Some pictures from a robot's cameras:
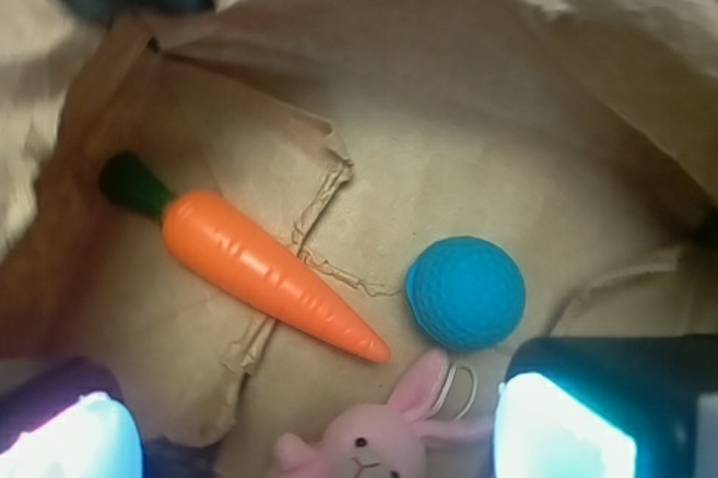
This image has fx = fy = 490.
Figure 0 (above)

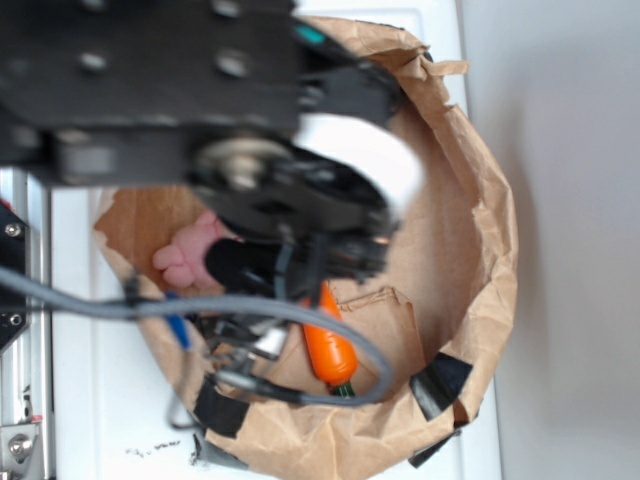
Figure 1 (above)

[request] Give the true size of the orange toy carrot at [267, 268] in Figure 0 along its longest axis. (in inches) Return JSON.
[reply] {"answer_in": 5.0}
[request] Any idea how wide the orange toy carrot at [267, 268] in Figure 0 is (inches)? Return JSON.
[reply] {"answer_in": 1.0}
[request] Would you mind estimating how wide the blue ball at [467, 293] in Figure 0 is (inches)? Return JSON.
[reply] {"answer_in": 1.6}
